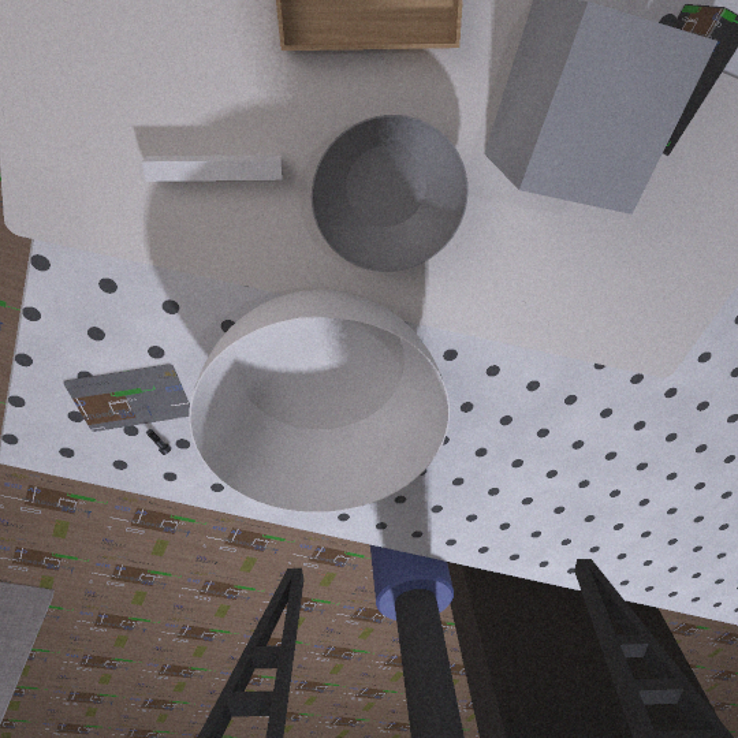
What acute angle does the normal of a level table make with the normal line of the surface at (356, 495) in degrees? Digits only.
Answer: 87
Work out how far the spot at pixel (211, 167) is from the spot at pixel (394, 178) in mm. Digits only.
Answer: 115
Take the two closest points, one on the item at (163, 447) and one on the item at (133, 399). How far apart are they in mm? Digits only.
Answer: 5
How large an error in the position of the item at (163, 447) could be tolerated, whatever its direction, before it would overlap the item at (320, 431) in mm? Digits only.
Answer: 77
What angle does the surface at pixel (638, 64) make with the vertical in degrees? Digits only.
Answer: 90
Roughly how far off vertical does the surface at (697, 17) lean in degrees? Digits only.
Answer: 0
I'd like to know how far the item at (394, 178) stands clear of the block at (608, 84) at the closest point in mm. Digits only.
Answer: 18
